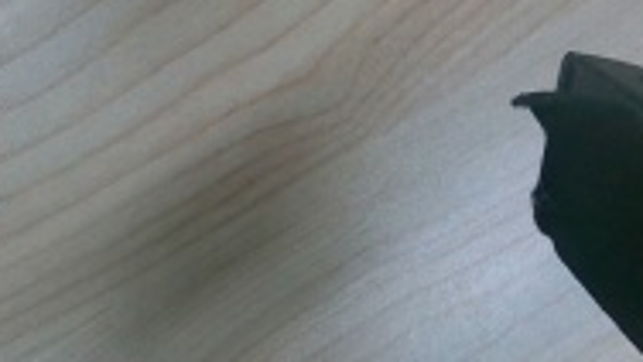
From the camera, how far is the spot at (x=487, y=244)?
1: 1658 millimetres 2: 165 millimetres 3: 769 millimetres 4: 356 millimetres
2

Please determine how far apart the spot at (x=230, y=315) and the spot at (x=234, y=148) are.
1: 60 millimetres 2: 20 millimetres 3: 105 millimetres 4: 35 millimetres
4

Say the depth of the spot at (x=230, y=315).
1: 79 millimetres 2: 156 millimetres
2

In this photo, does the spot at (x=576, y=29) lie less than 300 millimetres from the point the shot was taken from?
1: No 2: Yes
2

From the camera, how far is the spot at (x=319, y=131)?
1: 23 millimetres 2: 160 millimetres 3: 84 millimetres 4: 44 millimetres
2

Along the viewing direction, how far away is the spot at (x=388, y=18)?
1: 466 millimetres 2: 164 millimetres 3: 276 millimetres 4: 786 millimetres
2

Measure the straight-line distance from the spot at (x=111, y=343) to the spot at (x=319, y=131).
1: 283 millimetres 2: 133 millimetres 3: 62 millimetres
3

